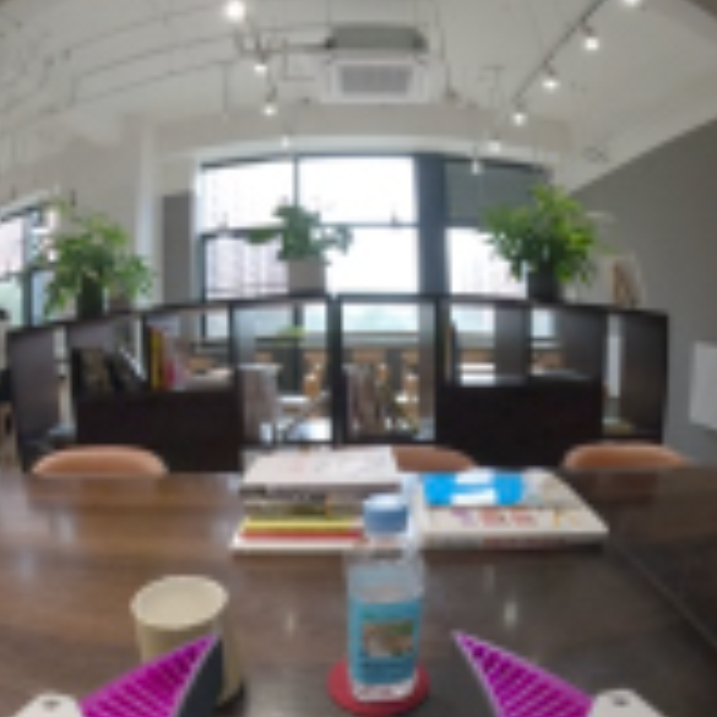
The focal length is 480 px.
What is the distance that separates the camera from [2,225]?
562.2 cm

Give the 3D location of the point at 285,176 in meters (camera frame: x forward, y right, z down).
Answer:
(6.268, -0.964, -2.589)

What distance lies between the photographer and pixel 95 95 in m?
4.221

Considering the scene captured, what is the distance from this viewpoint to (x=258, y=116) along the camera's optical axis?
5.702 m

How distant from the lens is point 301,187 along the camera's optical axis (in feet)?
20.365

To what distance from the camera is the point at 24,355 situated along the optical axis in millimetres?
1885

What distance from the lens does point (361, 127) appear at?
5.678 meters

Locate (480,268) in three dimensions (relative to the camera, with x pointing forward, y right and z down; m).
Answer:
(6.304, 1.659, -1.271)

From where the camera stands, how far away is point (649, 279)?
4.245 metres

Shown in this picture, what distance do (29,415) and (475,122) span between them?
19.773 ft

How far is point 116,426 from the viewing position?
1757 mm

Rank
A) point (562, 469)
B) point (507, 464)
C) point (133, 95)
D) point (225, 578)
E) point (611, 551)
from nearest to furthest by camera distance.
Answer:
point (225, 578), point (611, 551), point (562, 469), point (507, 464), point (133, 95)

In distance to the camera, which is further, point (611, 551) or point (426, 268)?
point (426, 268)

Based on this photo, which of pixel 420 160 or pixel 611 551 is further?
pixel 420 160

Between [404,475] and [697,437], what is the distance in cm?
384.2

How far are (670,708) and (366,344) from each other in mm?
5793

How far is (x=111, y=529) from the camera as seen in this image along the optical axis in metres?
0.657

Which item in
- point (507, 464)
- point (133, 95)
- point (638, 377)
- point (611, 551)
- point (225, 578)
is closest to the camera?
point (225, 578)

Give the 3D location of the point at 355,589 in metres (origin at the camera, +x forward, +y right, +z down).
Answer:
(0.306, 0.000, 0.161)

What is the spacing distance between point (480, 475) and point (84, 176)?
258.76 inches

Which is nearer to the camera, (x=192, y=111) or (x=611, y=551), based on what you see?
(x=611, y=551)

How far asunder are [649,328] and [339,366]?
149.8 centimetres

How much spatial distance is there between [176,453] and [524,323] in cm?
147.7
